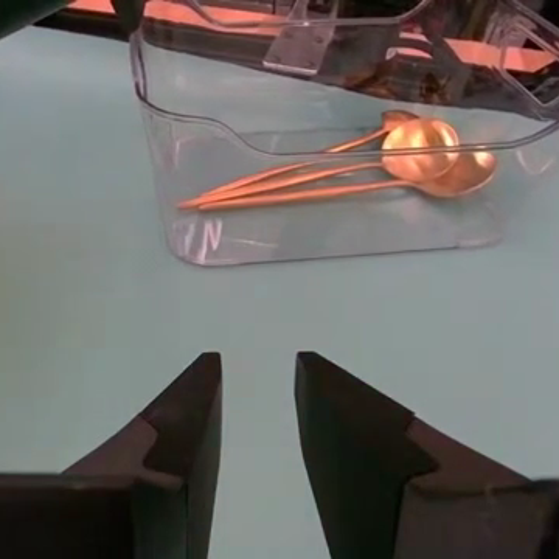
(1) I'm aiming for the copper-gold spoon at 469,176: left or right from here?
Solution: right
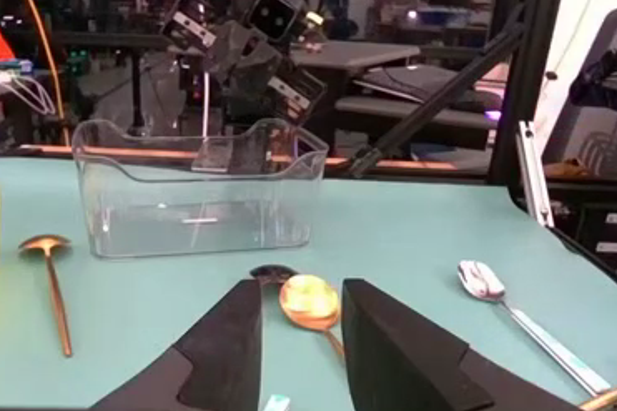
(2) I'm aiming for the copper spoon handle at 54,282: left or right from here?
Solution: left
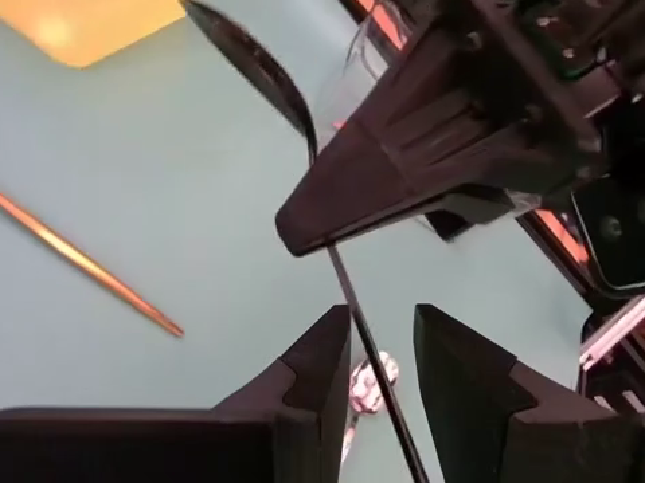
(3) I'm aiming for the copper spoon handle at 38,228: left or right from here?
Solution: left
